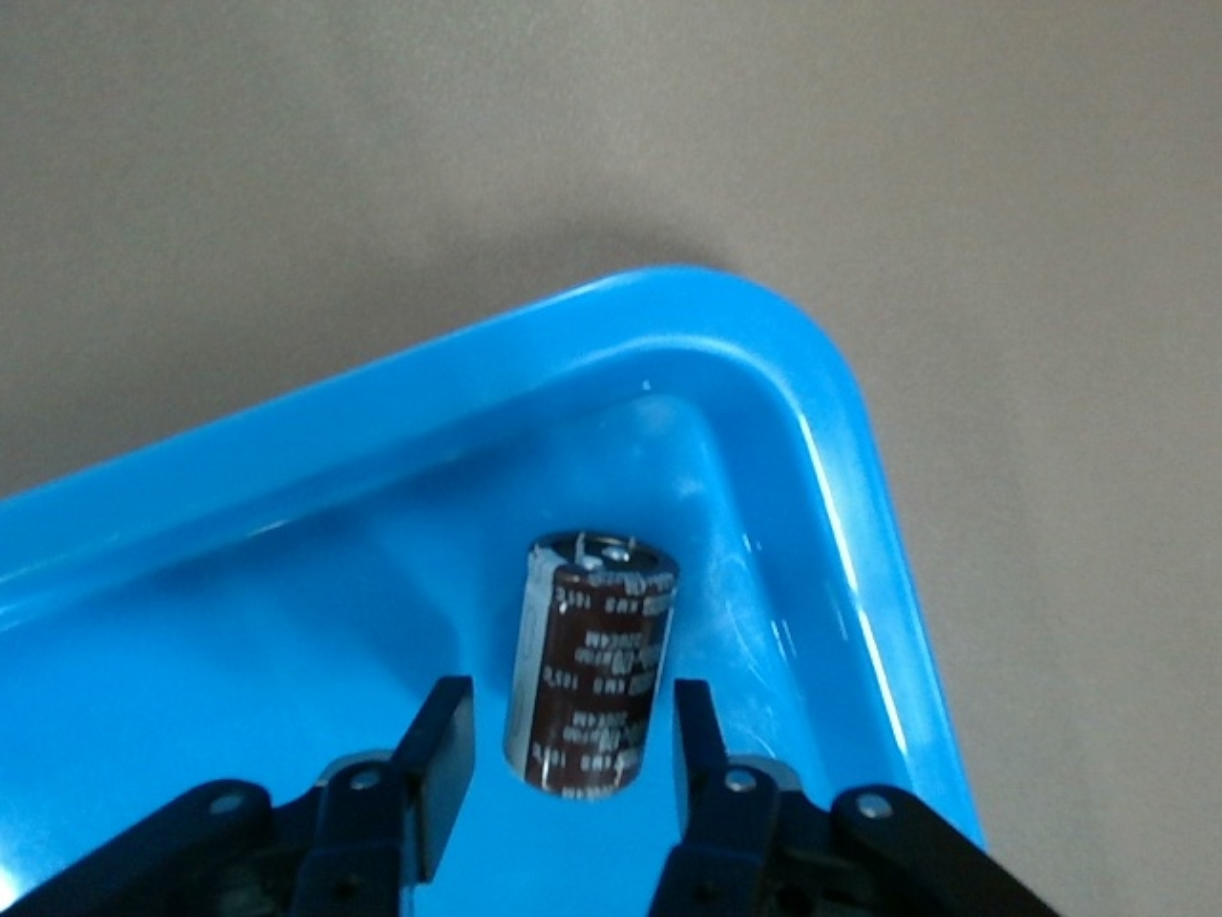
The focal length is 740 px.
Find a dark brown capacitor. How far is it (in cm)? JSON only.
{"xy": [594, 667], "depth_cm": 13.4}
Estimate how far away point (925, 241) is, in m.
0.157
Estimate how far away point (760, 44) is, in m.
0.146
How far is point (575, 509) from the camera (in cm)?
15.8
